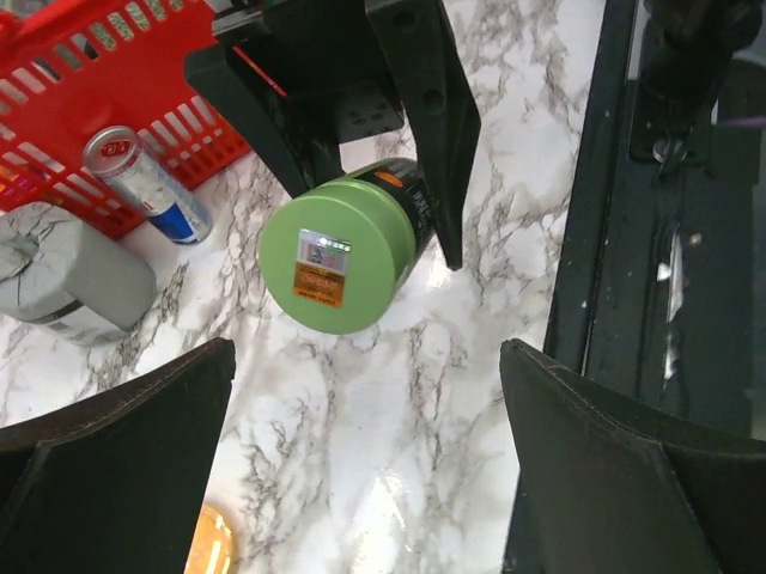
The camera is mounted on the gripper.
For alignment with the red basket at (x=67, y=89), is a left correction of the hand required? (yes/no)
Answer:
yes
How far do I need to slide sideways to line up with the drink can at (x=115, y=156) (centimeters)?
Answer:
22.9 cm left
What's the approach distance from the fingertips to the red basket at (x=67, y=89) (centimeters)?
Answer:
~28.5 cm
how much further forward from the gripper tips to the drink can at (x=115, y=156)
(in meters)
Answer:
~0.269 m
